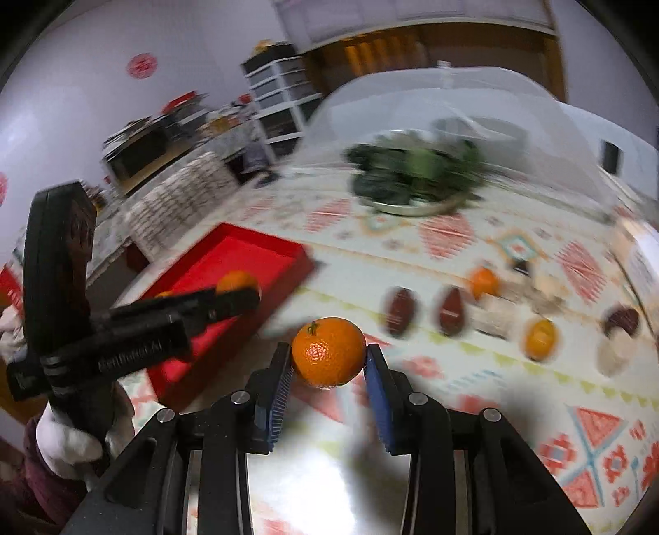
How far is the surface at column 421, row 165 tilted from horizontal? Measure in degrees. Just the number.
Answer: 34
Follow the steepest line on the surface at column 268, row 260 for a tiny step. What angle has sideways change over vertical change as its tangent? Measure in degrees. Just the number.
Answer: 87
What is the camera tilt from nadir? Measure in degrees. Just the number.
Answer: 50
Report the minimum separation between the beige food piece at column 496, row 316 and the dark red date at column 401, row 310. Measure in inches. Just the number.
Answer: 2.0
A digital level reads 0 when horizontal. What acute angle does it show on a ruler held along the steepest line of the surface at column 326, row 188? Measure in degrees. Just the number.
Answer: 0
